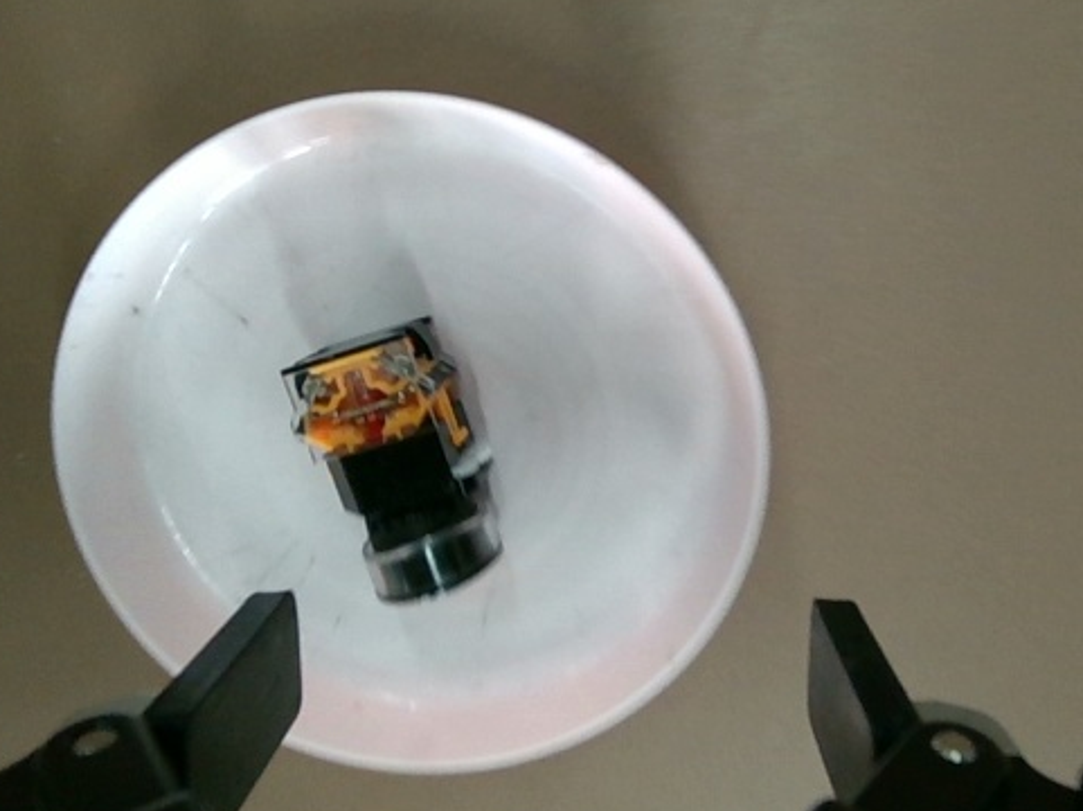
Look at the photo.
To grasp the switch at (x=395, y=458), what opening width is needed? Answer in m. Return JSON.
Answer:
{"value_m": 0.038}
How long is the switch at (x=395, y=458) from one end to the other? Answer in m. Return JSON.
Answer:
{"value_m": 0.065}
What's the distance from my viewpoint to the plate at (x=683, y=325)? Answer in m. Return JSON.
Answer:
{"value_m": 0.226}
